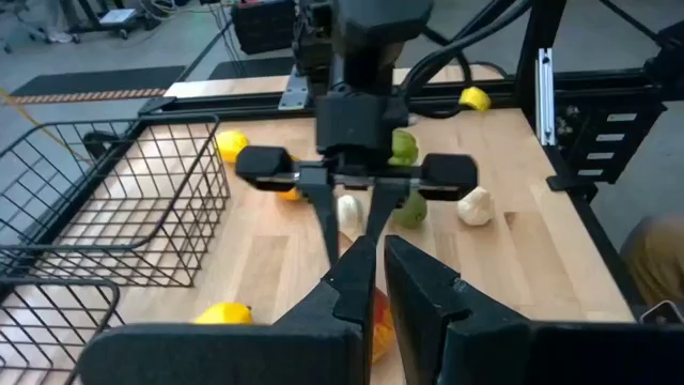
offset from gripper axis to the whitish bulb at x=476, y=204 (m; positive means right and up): [+0.15, -0.10]
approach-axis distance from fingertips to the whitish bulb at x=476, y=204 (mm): 303
